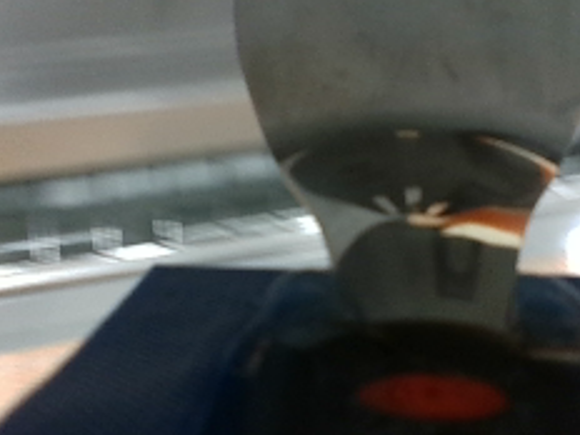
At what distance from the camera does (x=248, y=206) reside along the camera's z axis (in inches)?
11.24

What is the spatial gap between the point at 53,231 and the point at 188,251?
0.05m

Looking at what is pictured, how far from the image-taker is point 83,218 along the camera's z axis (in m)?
0.28

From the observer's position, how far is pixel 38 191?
0.891 ft

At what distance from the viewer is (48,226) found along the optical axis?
0.28 m

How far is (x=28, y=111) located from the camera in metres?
0.13

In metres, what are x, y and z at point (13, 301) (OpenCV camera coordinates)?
(-0.103, 0.031, 0.294)

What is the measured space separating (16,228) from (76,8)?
15.8 centimetres

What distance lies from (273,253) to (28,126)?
168 millimetres

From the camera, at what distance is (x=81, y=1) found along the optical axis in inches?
5.08

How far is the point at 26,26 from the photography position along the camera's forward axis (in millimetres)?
128

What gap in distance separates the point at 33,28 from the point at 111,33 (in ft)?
0.04

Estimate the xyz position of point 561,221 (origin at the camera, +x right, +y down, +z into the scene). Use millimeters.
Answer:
(115, 2, 320)

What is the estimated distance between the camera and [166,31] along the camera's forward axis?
0.13m

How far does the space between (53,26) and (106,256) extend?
6.45 inches

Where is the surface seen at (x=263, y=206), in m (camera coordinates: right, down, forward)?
(-0.010, -0.004, 0.286)

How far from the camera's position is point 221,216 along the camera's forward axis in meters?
0.28

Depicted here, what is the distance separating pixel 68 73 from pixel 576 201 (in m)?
0.24
